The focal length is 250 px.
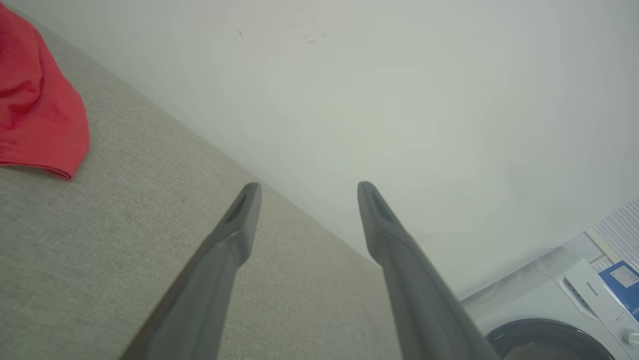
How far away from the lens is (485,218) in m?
0.870

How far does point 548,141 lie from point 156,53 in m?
1.085

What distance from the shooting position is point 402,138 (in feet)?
2.175

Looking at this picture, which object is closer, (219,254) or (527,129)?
(219,254)

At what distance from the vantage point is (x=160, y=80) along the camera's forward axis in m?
0.518

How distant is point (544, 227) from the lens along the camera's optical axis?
92.0 cm

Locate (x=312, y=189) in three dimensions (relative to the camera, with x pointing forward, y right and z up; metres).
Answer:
(0.704, -0.018, -0.052)

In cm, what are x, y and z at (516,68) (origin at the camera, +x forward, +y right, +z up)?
(60.8, 50.5, 26.0)

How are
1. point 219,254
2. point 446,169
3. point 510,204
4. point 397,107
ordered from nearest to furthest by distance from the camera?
point 219,254, point 397,107, point 446,169, point 510,204

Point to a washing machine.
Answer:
(549,310)

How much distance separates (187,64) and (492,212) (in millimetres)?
1028

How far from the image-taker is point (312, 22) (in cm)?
50.5

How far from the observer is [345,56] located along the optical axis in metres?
0.544

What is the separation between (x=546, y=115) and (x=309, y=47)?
2.326 feet

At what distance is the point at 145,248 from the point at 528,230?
1.207 meters

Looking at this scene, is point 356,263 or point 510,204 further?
point 510,204

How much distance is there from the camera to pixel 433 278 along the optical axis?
6.2 cm

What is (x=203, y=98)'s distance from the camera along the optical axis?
0.547m
